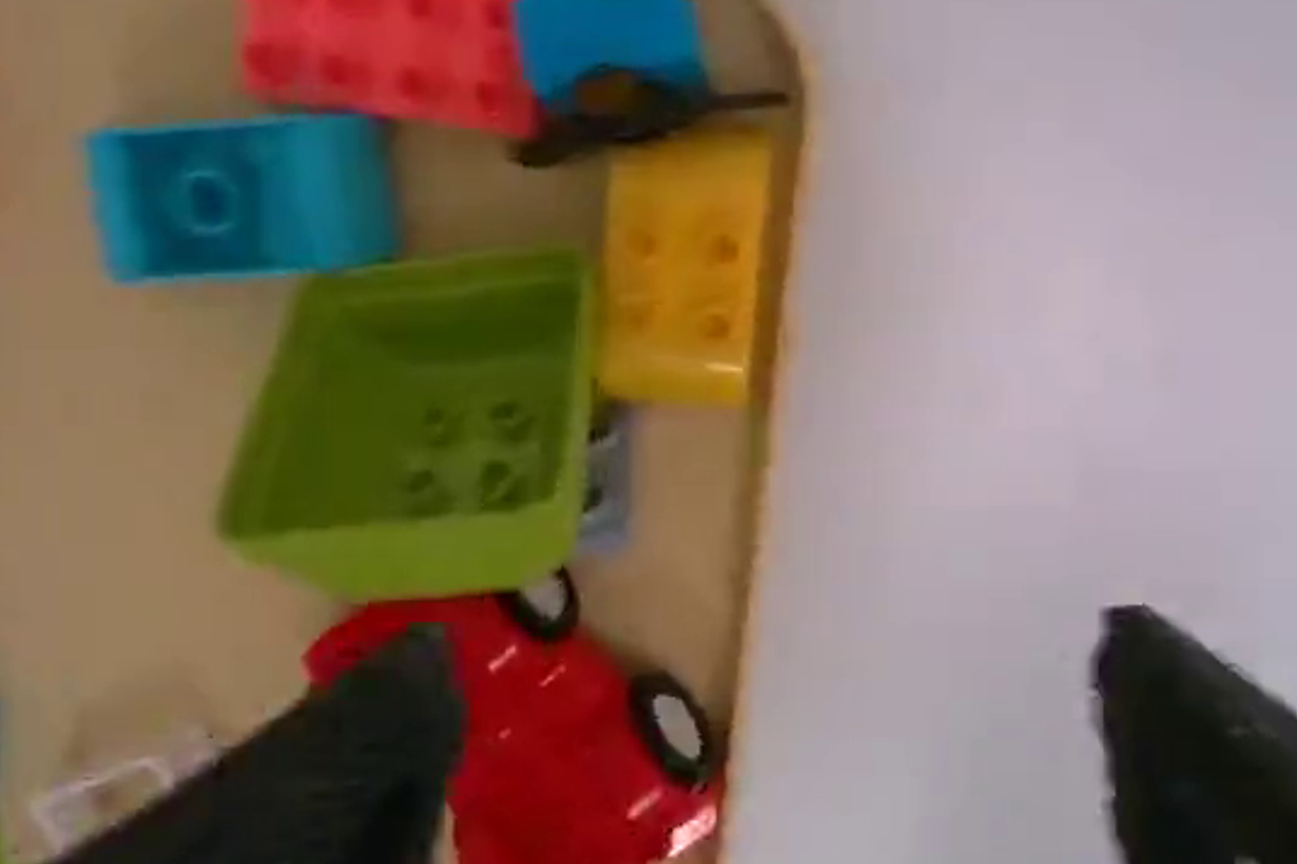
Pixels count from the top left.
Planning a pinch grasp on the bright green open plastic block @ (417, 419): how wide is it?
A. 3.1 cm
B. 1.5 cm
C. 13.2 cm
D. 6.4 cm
D. 6.4 cm
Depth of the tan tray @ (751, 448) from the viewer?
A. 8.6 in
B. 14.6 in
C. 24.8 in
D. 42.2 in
A. 8.6 in
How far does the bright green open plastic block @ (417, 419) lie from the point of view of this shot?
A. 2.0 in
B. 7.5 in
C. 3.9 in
B. 7.5 in
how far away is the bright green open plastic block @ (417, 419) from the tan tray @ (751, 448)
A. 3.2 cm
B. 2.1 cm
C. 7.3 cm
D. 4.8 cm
C. 7.3 cm
